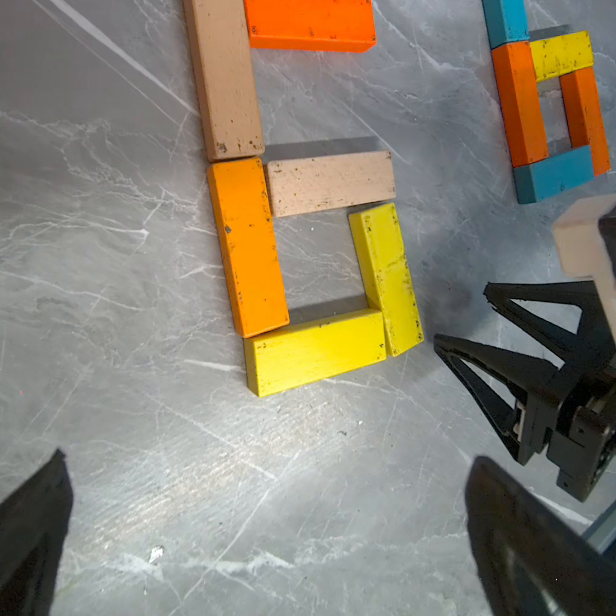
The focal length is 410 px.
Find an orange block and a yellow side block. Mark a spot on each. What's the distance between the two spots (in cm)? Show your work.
Orange block: at (314, 19), depth ≈ 23.6 cm
Yellow side block: at (303, 354), depth ≈ 22.9 cm
Difference across the image ≈ 18.1 cm
Depth difference = 23.6 - 22.9 = 0.7 cm
Total distance = √(difference across the image² + depth difference²) = √(18.1² + 0.7²) = 18.1 cm
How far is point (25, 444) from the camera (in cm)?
18.2
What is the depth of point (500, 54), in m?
0.32
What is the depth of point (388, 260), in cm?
25.8
